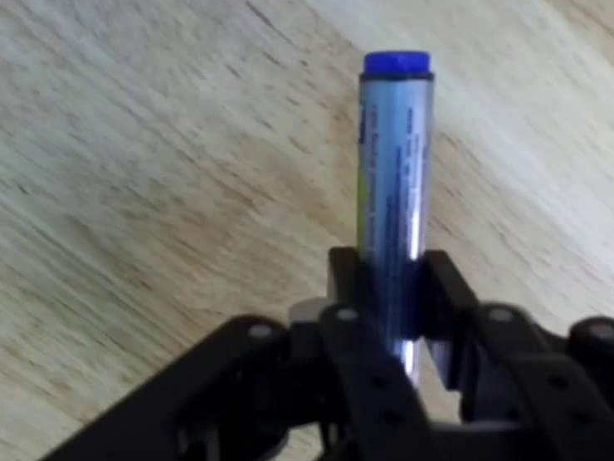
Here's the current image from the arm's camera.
Query: Between pixel (531,339) and pixel (387,47), which is nearer the lens? Tell me briefly.
Result: Pixel (531,339), by the look of it.
Query: How far away does pixel (104,295) sit from the point where this was shot? Answer in a sentence.
Result: It's 205 mm away.
Query: What is the depth value of pixel (163,235)? Tell me briefly.
Result: 203 mm.
Query: Need depth of pixel (499,146) from the camera. Tell me briefly.
Result: About 206 mm from the camera.
Query: how far away is pixel (95,178) from the camera in this shot
Tell me briefly.
Result: 197 mm, roughly.
Query: How far is pixel (107,144) from where the picture was taken? Tell me briefly.
Result: 195 mm from the camera.
